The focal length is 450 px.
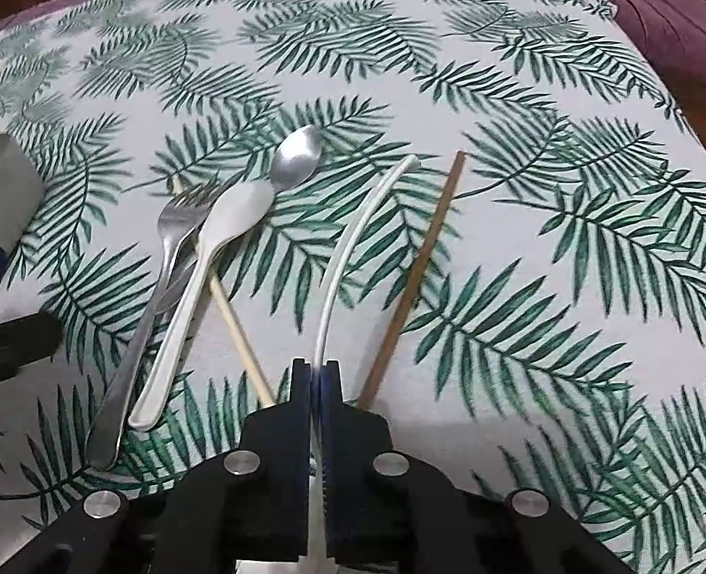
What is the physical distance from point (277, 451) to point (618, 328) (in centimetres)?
17.8

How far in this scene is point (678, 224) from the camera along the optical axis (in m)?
0.222

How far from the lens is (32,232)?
252 millimetres

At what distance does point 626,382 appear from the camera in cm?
17.5

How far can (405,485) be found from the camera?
7.6 cm

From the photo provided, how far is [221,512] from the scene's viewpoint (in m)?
0.066

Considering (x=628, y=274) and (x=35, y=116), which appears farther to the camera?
(x=35, y=116)

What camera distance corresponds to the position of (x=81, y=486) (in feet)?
0.528

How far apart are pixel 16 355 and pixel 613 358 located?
0.247 m

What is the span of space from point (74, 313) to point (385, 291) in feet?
0.559

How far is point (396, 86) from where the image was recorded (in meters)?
0.306

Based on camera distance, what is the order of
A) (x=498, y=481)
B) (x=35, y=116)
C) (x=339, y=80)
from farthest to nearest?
(x=35, y=116)
(x=339, y=80)
(x=498, y=481)

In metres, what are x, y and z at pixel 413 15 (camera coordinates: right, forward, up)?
(0.065, 0.382, 0.267)

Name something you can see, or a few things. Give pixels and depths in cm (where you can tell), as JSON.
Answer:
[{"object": "leaf-print tablecloth", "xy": [533, 182], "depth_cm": 24.5}, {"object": "large white ladle spoon", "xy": [352, 241]}]

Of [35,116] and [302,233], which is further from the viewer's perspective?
[35,116]

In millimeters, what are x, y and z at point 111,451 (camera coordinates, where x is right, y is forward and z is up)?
(-107, 171, -76)

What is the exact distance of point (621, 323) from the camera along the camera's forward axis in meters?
0.192

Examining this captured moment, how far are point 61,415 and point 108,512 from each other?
158mm
